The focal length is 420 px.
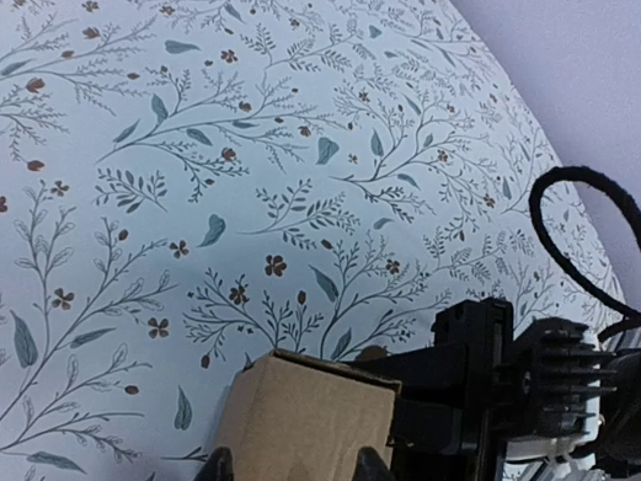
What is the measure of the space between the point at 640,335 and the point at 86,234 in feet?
2.150

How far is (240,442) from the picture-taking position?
4.86 inches

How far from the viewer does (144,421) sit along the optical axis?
21.5cm

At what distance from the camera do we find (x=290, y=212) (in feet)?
1.043

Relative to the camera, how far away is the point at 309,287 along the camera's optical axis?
11.84 inches

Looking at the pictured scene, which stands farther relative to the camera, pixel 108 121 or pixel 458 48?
pixel 458 48

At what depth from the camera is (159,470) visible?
0.207m

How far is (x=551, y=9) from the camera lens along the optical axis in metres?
0.571

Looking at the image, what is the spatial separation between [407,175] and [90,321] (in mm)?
304

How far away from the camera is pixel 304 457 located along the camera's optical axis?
0.419ft

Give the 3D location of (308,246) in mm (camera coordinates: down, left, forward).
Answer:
(5, 9, 314)

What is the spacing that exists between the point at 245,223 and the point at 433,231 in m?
0.183

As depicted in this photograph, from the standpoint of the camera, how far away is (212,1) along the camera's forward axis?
14.63 inches

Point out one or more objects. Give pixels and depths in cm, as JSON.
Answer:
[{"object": "brown wall", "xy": [310, 418], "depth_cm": 13.3}]

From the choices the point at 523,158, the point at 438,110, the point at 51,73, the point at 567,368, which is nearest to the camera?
the point at 567,368

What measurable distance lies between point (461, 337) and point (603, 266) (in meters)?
0.531

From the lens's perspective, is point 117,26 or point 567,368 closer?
point 567,368

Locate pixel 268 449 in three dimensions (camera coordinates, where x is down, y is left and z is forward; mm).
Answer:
(68, 16, 124)
